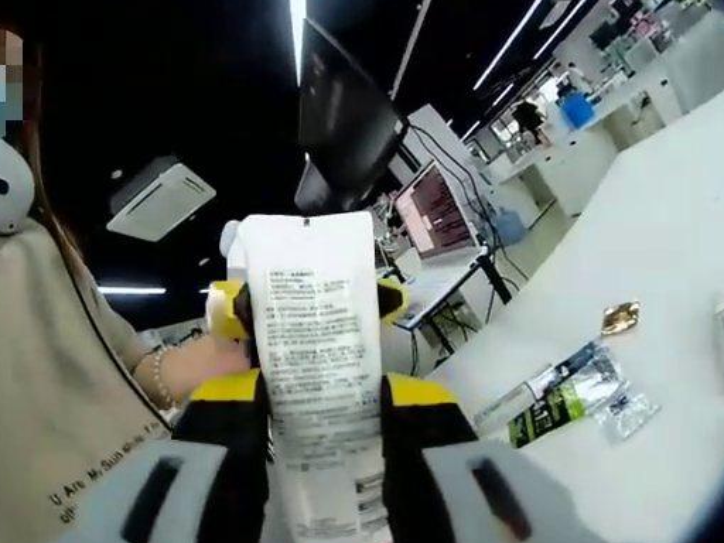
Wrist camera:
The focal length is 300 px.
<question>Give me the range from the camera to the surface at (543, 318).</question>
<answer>It's about 46.7 centimetres away.</answer>
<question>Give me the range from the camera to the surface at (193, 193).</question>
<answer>It's about 258.3 centimetres away.</answer>
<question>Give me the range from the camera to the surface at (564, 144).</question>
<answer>It's about 206.7 centimetres away.</answer>
